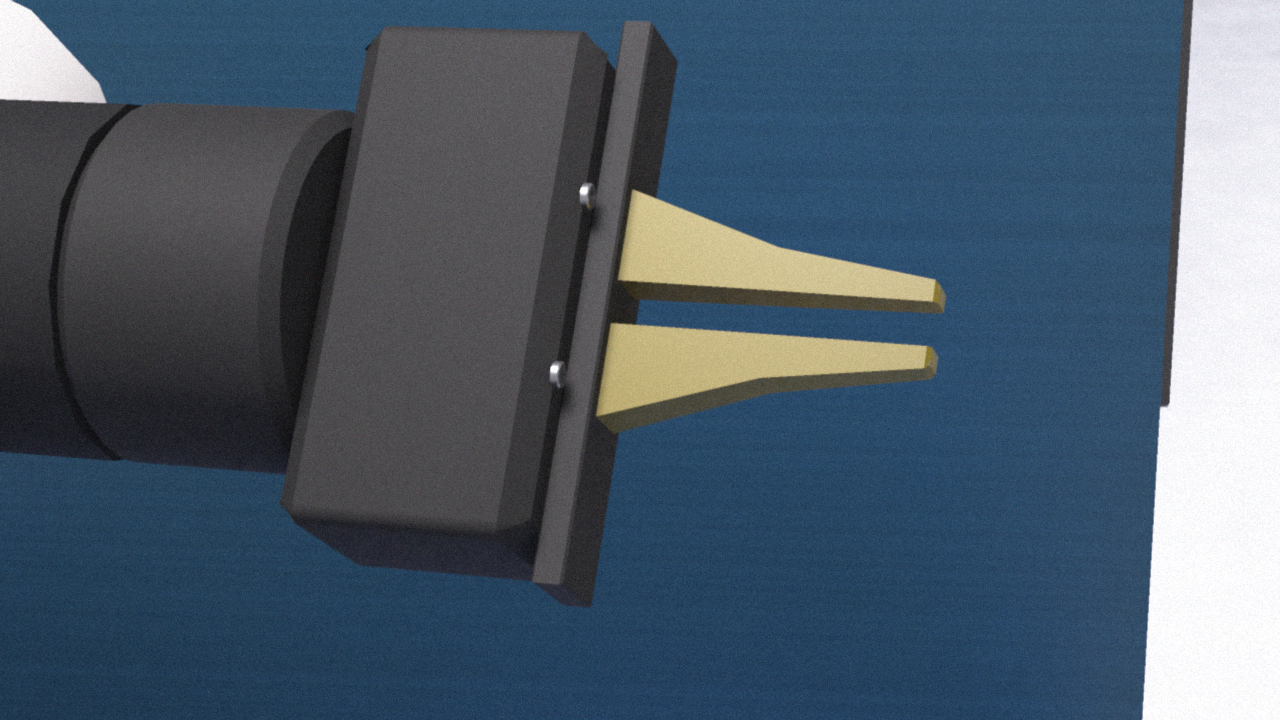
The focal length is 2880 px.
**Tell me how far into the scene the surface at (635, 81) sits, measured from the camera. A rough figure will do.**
about 53 cm

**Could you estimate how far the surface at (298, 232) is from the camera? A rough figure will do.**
about 52 cm

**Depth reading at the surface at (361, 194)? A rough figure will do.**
about 53 cm

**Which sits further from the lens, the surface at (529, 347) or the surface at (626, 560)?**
the surface at (626, 560)

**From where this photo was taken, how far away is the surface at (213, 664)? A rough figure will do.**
about 93 cm

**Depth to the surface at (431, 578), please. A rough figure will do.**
about 90 cm

